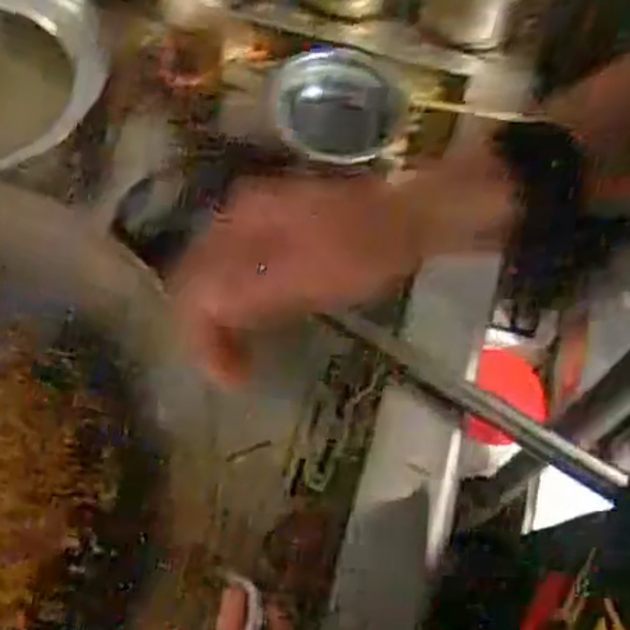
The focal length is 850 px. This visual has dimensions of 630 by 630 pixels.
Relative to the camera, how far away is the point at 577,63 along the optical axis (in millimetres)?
920

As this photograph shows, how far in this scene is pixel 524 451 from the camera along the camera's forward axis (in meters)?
0.655

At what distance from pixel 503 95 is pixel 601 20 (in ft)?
0.376

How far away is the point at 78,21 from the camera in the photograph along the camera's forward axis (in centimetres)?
86.5

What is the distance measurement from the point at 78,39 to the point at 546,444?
61.4 cm

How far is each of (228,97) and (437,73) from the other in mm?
219

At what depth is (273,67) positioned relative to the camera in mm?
913

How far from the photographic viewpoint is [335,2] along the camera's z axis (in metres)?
0.917

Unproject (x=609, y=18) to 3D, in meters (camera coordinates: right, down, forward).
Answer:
(0.287, -0.295, 0.894)

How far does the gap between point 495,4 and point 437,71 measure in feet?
0.271

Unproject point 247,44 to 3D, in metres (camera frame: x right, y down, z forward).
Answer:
(-0.073, -0.287, 0.889)

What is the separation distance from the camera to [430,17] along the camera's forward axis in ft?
2.910

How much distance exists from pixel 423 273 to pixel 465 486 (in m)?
0.193

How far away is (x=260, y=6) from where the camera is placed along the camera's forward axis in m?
0.878

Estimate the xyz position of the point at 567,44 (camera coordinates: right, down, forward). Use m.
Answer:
(0.249, -0.274, 0.901)

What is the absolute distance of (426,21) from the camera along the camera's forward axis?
0.891 m

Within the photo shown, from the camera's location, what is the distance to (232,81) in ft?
2.968
